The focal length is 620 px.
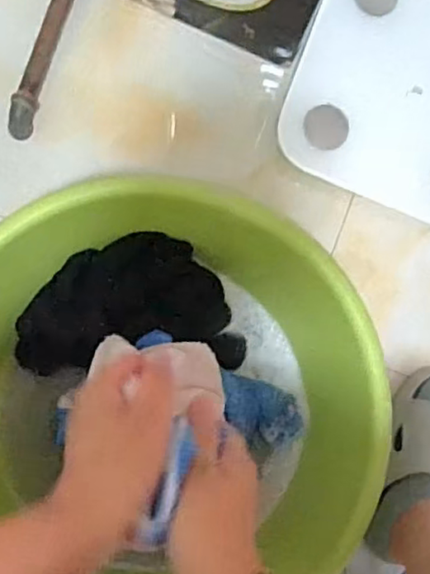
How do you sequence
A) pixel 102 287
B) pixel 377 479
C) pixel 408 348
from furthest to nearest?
1. pixel 408 348
2. pixel 102 287
3. pixel 377 479

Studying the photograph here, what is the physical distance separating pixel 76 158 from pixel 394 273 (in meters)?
0.418

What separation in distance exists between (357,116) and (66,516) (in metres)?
0.648

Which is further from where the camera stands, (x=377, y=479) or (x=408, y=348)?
(x=408, y=348)

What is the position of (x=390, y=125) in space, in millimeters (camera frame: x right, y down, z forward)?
(216, -191, 806)

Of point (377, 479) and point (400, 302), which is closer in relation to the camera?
point (377, 479)

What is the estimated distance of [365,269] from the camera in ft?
2.614

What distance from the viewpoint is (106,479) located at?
0.308m

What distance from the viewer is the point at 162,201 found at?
635mm

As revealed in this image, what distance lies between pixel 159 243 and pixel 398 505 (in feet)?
1.314

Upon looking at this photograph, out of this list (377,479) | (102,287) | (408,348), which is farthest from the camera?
(408,348)

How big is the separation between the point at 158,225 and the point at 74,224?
0.285 feet

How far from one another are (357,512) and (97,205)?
39.0 cm

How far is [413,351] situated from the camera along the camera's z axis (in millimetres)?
788

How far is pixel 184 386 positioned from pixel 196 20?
1.476ft

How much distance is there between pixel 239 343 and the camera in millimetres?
723

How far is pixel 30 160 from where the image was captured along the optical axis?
77.6cm

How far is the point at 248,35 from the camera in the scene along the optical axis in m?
0.794

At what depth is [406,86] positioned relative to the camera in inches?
32.06

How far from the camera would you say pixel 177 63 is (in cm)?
81.6

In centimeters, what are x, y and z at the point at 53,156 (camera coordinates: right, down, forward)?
(-19.7, -15.2, 78.4)

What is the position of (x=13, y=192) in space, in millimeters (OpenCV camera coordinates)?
(-242, -109, 768)
